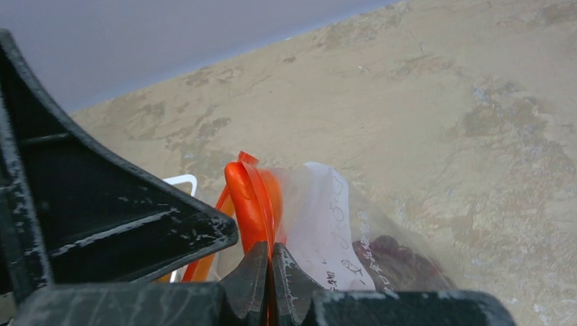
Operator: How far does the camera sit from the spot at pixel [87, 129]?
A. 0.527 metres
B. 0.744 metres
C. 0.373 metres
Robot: B
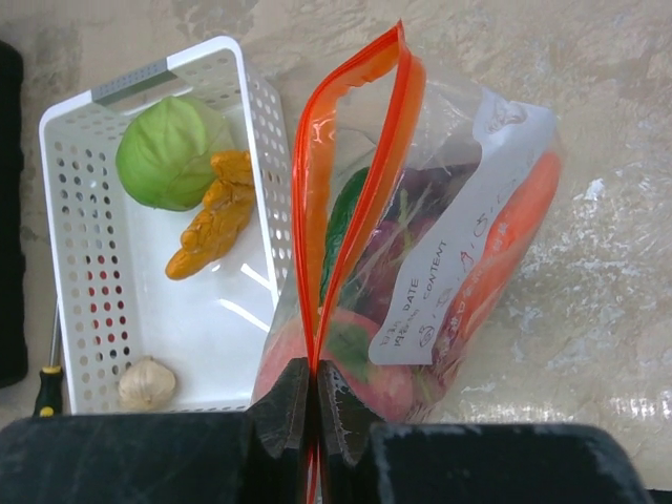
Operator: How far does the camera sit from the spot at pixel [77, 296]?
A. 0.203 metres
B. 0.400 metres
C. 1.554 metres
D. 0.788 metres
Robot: B
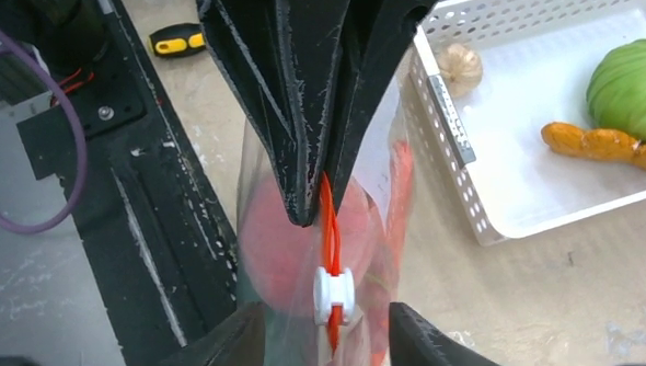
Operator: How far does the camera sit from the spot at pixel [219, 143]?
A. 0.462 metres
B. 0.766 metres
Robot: A
